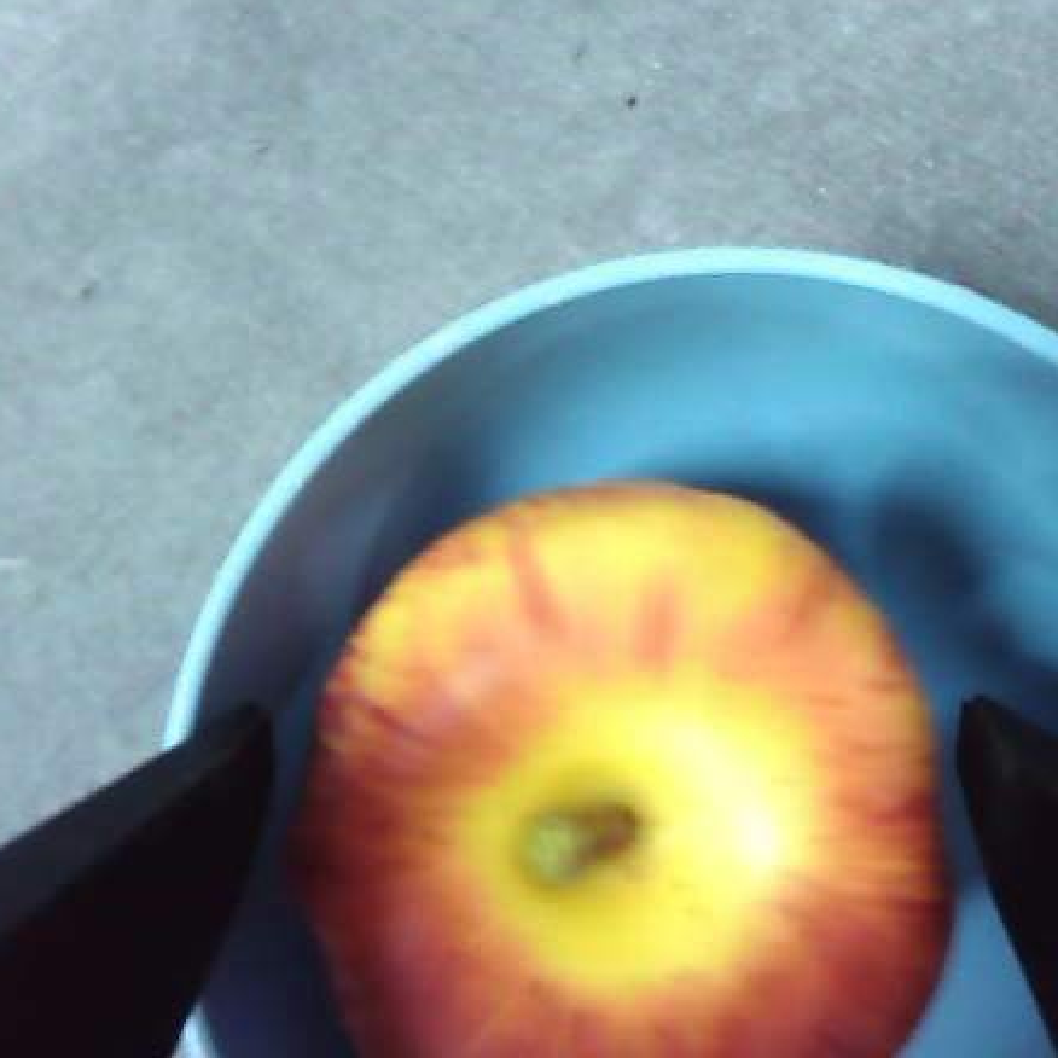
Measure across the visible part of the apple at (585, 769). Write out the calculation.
Real size: about 6.0 cm
Edge pixels: (310, 769), (936, 769)
Size in pixels = 936 - 310 = 626 px
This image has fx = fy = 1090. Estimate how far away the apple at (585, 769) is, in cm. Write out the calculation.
Distance = focal length * real size / size in pixels = 1090 * 6.0 / 626 = 10.4 cm
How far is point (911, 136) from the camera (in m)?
0.17
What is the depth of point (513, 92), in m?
0.18
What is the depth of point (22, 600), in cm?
18.4
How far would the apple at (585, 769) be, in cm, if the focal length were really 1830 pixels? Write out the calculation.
Distance = focal length * real size / size in pixels = 1830 * 6.0 / 626 = 17.5 cm
